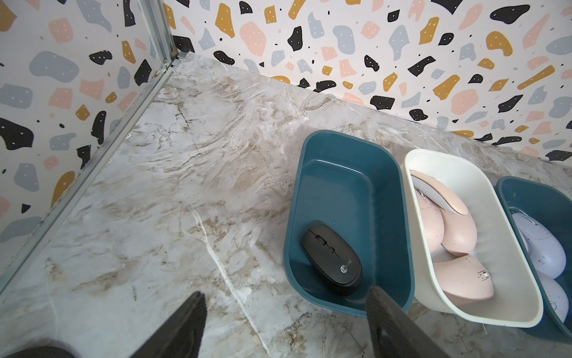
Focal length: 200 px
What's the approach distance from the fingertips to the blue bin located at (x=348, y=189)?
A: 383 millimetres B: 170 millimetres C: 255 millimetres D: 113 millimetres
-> C
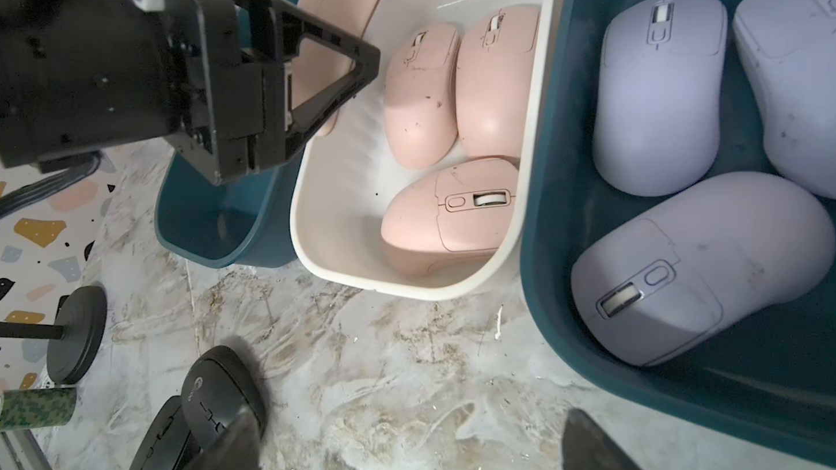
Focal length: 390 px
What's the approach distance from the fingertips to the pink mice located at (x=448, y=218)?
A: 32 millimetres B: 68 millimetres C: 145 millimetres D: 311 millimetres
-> C
